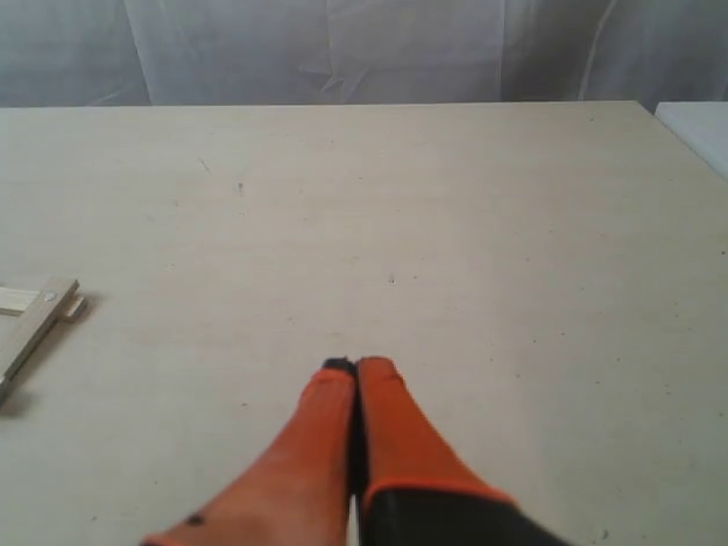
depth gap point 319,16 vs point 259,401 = 376 mm
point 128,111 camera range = 648 mm
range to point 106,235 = 456 mm
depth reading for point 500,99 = 777 mm
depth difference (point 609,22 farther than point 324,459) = 634 mm
